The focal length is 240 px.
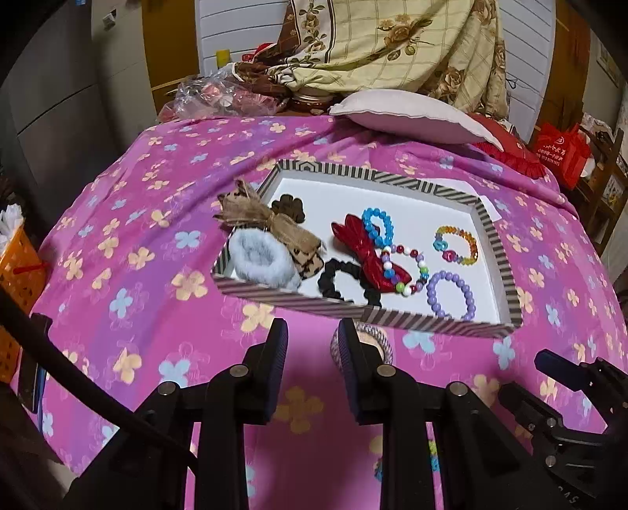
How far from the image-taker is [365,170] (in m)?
0.340

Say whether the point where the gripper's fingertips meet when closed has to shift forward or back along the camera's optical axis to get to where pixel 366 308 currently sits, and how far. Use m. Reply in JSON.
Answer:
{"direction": "forward", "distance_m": 0.070}

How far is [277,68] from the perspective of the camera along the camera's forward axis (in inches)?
26.34

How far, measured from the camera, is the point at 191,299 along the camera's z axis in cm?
23.9

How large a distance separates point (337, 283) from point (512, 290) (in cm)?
21.3

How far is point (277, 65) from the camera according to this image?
71.1cm

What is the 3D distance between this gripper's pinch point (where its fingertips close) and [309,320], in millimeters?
102

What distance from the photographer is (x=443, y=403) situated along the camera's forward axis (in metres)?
0.064

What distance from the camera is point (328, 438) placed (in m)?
0.161

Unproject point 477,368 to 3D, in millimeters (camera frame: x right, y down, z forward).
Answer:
(170, 109, 192)

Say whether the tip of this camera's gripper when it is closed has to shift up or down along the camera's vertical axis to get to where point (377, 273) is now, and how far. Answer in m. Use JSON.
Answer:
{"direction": "up", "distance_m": 0.025}

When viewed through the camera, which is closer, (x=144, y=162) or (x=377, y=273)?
(x=377, y=273)

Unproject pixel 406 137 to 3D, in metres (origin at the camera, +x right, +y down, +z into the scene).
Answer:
(0.223, -0.303, 0.496)

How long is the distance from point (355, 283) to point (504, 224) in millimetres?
333

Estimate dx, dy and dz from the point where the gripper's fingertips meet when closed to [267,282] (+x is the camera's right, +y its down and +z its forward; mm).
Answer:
(-40, -18, 76)

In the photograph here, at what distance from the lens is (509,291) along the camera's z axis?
21.7 centimetres

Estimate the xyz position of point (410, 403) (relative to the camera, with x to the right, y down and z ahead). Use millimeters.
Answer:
(29, 42, 60)

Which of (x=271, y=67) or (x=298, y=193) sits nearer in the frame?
(x=298, y=193)

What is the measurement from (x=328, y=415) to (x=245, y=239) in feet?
0.602

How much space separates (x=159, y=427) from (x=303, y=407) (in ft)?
0.508

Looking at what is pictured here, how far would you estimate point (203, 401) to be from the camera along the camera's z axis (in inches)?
2.60

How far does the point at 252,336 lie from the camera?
218 mm

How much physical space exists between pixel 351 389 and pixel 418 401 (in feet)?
0.088

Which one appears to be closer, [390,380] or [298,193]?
[390,380]

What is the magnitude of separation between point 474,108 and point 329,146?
2.660ft

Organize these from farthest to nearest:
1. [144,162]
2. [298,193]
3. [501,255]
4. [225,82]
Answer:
[225,82] > [144,162] > [298,193] > [501,255]

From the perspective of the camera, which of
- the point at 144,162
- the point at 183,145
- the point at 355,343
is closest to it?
the point at 355,343
